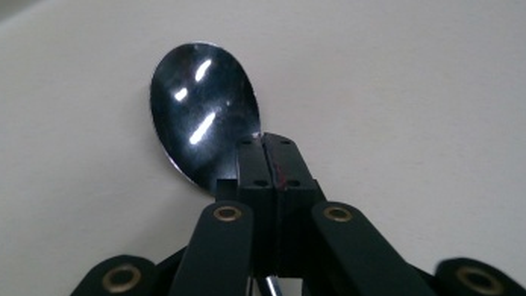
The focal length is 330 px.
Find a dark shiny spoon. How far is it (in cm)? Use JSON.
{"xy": [205, 111], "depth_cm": 9.6}
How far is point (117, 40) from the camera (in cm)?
13.3
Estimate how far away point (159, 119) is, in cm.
9.5
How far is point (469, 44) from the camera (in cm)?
14.6
